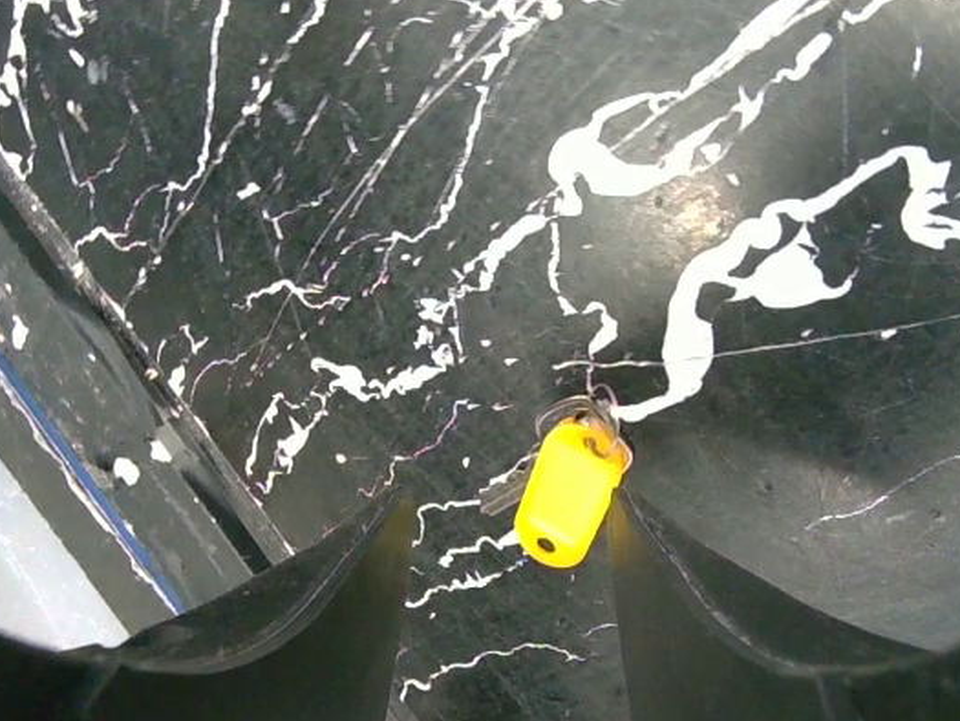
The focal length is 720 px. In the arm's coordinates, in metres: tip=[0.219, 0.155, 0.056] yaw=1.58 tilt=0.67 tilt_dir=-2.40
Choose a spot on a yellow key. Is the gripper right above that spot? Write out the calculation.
Yellow key: at (582, 460)
Where the gripper would land: (581, 436)
Gap right in the picture ~ 0.000 m
Gap up in the picture ~ -0.006 m
Picture right, in the arm's axes = (cos(yaw), sin(yaw)) = (cos(1.58), sin(1.58)) = (-0.009, 1.000)
Picture up, in the arm's axes = (-sin(yaw), cos(yaw)) = (-1.000, -0.009)
Move = gap right * picture right + gap up * picture up = 0.000 * (-0.009, 1.000) + (-0.006) * (-1.000, -0.009) = (0.006, 0.000) m
New position = tip + move = (0.219, 0.155) + (0.006, 0.000) = (0.225, 0.155) m
Length of the move = sqrt(0.006**2 + 0.000**2) = 0.006 m
Lined up (within 0.02 m)? 0.006 < 0.02, so yes
